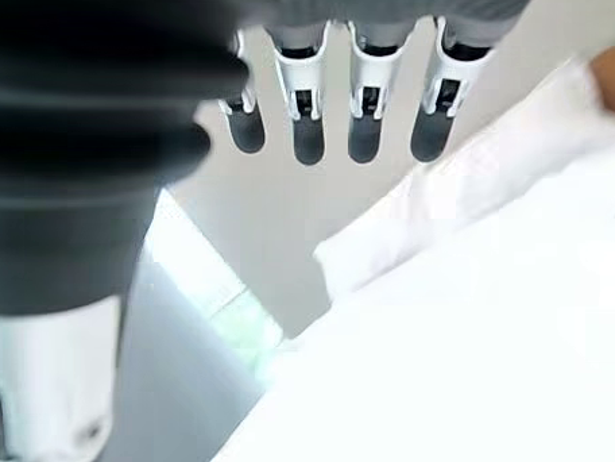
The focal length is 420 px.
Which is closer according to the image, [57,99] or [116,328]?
[57,99]

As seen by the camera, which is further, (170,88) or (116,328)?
(116,328)

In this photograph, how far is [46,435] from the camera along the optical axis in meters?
0.097

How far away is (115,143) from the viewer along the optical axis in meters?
0.066

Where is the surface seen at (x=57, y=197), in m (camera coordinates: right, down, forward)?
(-0.037, -0.005, 0.063)

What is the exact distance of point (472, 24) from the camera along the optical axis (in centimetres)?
10.1

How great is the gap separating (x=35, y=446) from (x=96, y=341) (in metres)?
0.039

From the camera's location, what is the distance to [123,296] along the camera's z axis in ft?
0.328

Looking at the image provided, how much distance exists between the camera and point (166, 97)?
0.065 metres

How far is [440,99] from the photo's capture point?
16.2 centimetres

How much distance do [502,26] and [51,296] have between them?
0.365 feet

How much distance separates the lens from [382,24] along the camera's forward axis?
3.99 inches

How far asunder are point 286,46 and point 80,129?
0.309ft

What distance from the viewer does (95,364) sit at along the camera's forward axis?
3.56 inches

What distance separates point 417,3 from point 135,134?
0.204ft

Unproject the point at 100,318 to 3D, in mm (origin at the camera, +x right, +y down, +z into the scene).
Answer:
(-38, 16, 79)

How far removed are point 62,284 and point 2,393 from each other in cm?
2.2

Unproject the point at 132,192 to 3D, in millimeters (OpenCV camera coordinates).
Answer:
(-29, -6, 70)

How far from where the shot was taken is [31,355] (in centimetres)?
7.3
